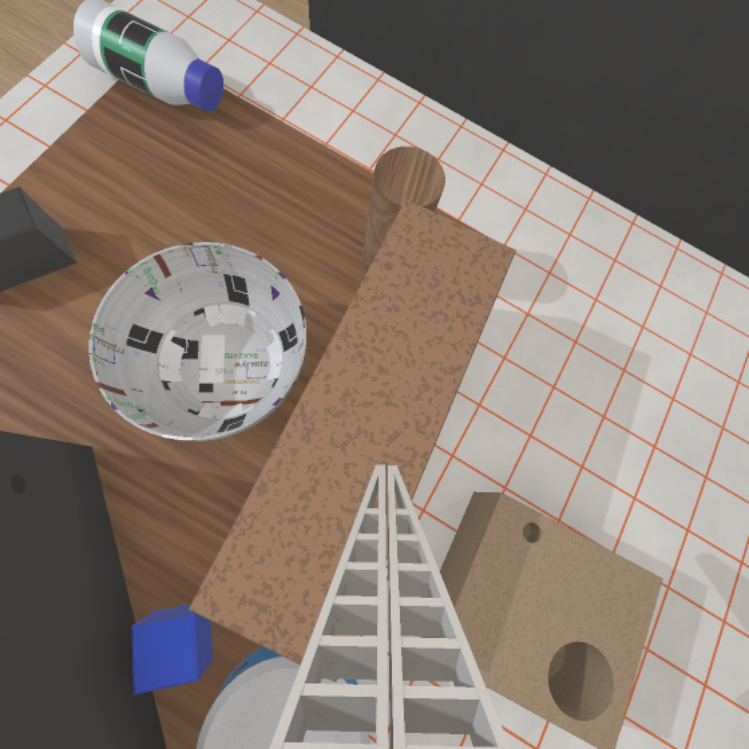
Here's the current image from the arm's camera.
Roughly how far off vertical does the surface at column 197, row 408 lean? 41 degrees.
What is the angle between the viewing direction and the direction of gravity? 16 degrees.
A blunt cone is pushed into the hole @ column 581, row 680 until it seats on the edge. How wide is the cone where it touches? 3.5 centimeters.
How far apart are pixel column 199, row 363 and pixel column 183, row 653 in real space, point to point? 16.4 centimeters.
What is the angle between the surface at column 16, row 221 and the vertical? 90 degrees.
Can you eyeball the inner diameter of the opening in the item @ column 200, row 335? 11.0 centimeters.
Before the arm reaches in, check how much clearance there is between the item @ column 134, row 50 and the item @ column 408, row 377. 19.2 centimeters.
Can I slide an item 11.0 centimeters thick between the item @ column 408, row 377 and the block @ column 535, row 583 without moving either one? No.
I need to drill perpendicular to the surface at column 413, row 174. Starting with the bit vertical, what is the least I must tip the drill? 0 degrees.
